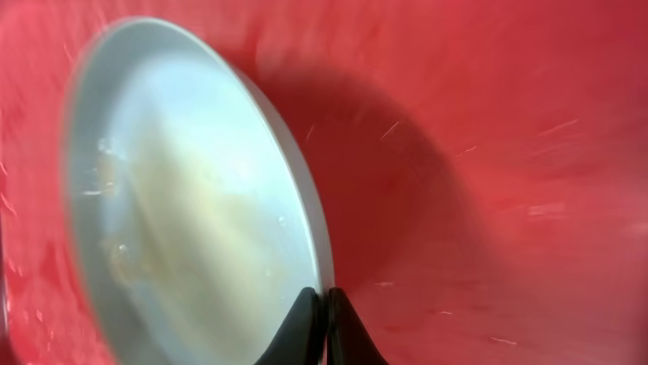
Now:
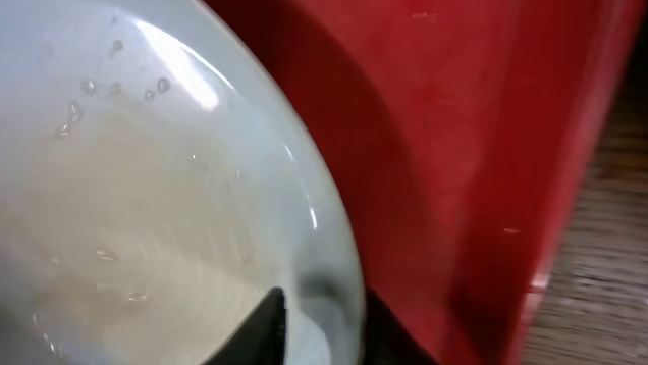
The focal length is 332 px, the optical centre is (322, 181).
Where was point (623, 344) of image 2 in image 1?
out of view
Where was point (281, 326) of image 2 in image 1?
on the gripper
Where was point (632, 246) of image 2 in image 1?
out of view
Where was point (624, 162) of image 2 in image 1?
out of view
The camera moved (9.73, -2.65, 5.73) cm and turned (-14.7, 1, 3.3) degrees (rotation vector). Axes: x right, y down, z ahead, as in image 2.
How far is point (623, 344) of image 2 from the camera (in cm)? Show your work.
In image 1: out of view, so can't triangulate
Depth by eye ≈ 8.7 cm
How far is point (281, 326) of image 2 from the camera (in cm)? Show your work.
In image 1: it moves with the camera, so can't triangulate
Depth by eye ≈ 8.6 cm
